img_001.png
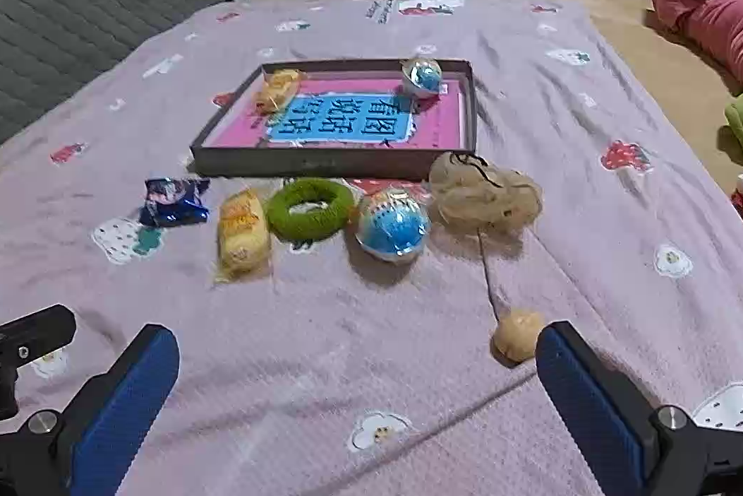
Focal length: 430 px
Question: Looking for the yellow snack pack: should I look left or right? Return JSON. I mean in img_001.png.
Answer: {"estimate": "left"}

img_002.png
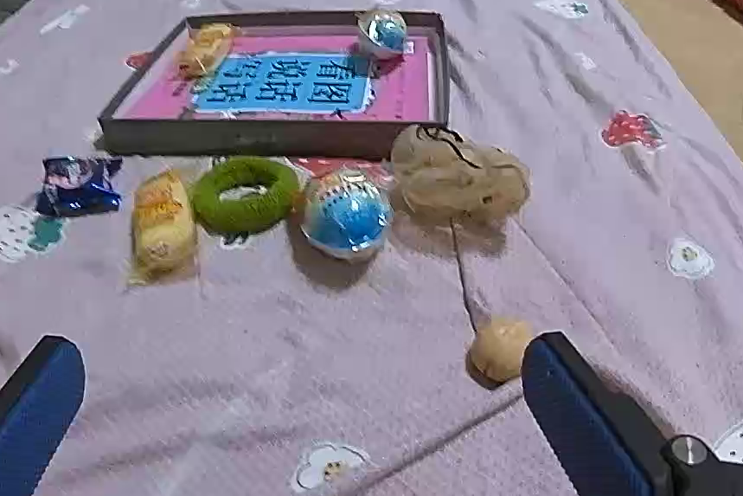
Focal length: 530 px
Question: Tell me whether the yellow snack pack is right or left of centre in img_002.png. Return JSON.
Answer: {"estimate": "left"}

